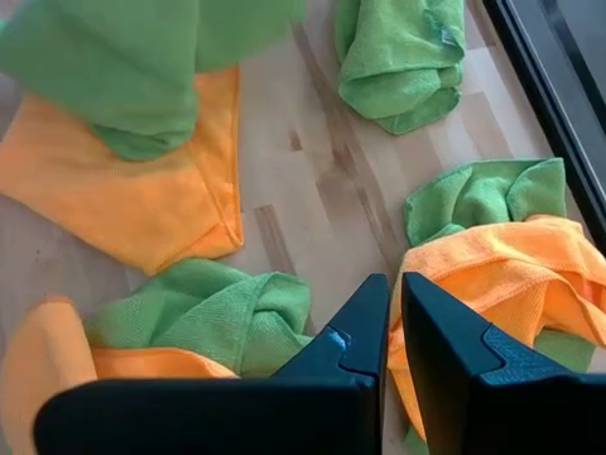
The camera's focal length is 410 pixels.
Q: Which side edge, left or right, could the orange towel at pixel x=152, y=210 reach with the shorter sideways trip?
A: left
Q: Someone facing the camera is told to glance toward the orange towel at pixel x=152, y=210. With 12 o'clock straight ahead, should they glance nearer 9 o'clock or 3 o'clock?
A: 3 o'clock
